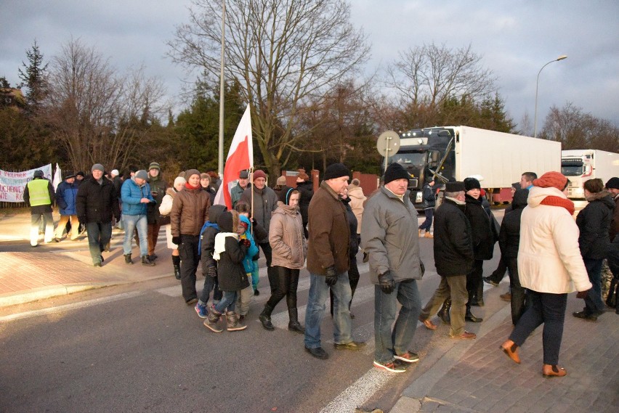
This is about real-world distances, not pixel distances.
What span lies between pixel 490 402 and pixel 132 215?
714 centimetres

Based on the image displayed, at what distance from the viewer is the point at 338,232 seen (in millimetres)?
4637

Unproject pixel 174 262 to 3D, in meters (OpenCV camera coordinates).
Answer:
(-2.44, 1.01, 8.29)

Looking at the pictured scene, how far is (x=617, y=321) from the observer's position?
19.6 ft

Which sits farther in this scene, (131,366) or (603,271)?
(603,271)

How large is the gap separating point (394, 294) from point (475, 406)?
1.17 meters

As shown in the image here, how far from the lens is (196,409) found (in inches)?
146

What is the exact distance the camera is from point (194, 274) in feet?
22.4

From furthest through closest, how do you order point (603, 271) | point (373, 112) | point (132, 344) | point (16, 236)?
1. point (373, 112)
2. point (16, 236)
3. point (603, 271)
4. point (132, 344)

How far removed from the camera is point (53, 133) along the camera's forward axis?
2083 centimetres

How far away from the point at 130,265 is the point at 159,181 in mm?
1944

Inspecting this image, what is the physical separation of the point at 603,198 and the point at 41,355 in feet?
22.5

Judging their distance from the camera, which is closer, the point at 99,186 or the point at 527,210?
the point at 527,210

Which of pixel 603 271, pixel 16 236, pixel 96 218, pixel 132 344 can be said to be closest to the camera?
pixel 132 344

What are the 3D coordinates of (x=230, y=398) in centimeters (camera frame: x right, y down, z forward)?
(-67, 163, 392)

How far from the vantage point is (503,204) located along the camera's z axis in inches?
1186

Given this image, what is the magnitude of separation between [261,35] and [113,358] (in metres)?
24.5

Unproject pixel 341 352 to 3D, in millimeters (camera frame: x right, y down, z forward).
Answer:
(344, 1591, 5016)

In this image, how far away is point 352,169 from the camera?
145ft

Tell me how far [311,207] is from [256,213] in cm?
249

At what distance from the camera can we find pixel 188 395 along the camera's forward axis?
3.95 metres

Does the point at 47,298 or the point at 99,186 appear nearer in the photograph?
the point at 47,298

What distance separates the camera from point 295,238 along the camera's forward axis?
5395 millimetres
